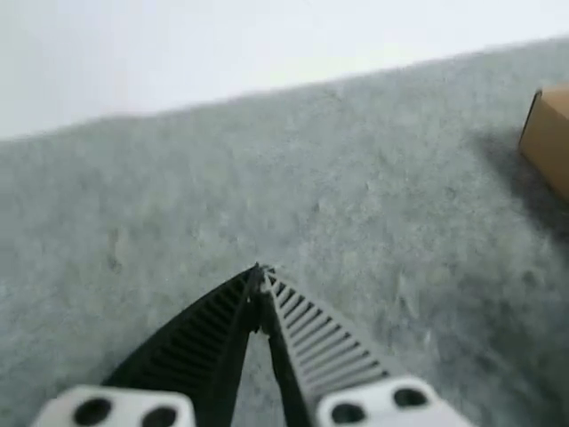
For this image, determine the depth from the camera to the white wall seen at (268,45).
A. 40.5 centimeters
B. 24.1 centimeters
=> A. 40.5 centimeters
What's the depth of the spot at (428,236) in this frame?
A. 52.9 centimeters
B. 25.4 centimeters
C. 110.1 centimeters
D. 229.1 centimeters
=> B. 25.4 centimeters
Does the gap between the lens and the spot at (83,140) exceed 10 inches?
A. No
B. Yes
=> B. Yes
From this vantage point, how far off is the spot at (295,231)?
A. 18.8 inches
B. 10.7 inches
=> B. 10.7 inches
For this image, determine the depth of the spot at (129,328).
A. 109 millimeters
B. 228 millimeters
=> B. 228 millimeters
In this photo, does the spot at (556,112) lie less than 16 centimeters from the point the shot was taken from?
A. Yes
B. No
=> B. No
